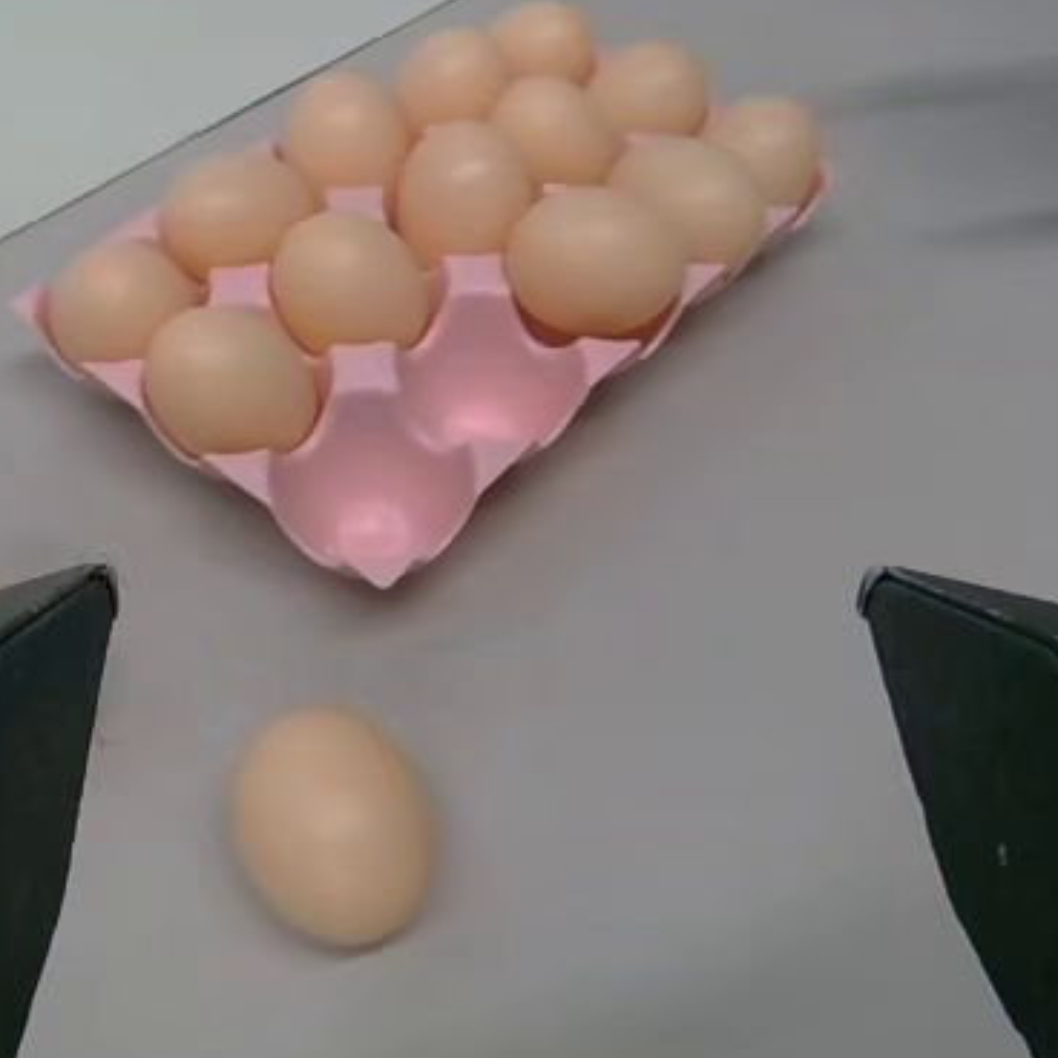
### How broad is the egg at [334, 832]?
roughly 3.8 centimeters

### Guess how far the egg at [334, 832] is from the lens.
20.1 centimeters.

